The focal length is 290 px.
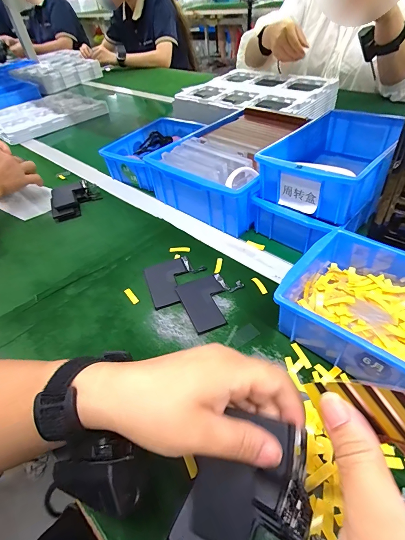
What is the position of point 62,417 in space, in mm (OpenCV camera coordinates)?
(-85, 90, 174)

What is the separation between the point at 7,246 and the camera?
481mm

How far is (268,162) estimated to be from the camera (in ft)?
1.192

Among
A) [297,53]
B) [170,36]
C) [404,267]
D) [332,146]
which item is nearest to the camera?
[404,267]

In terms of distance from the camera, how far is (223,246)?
436 mm

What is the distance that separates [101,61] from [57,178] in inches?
43.16

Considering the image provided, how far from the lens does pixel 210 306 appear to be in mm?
356

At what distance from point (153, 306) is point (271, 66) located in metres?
0.952

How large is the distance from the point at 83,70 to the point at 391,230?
60.49 inches

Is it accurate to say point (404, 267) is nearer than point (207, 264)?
Yes

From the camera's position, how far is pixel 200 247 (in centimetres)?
44.0

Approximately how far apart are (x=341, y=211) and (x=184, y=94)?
63.5 centimetres

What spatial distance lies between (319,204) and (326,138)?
201 mm

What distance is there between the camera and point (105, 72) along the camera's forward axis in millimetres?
1424

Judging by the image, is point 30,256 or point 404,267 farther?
point 30,256

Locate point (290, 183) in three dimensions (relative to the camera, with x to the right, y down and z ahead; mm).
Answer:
(108, -106, 365)

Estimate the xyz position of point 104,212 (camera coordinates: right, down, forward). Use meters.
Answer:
(-0.182, -0.106, 0.541)

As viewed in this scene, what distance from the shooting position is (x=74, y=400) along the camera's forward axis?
0.580 ft

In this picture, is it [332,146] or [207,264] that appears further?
[332,146]

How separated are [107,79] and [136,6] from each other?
0.344 m

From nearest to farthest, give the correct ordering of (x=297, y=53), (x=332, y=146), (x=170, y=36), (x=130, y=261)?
(x=130, y=261) → (x=332, y=146) → (x=297, y=53) → (x=170, y=36)

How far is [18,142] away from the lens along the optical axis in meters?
0.836

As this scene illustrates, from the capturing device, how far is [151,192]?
57.4 cm
